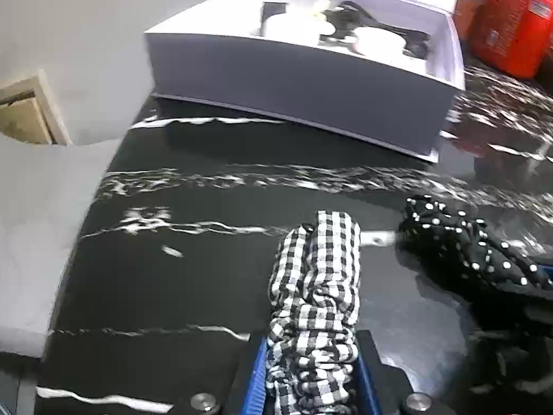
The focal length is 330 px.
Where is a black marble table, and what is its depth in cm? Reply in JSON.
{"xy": [161, 282], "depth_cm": 14.5}
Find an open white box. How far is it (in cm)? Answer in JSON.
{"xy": [301, 88], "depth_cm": 19.6}
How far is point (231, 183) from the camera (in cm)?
18.3
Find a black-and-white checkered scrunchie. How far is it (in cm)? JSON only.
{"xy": [317, 293], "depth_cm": 12.0}
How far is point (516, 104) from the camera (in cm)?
29.1
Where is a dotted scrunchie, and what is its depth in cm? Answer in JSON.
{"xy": [452, 234], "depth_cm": 14.4}
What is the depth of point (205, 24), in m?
0.243
